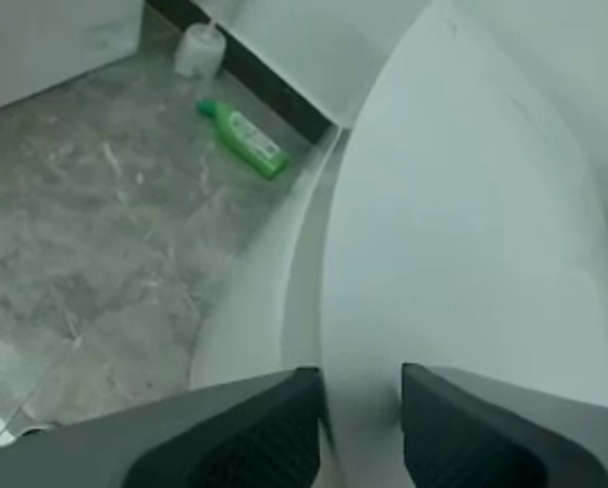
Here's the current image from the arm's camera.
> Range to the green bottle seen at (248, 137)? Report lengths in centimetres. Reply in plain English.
The camera is separated from the green bottle seen at (248, 137) by 73.6 cm.
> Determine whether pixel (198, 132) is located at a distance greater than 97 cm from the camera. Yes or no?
No.
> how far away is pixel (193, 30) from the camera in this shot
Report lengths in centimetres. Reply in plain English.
Pixel (193, 30) lies at roughly 71.7 cm from the camera.
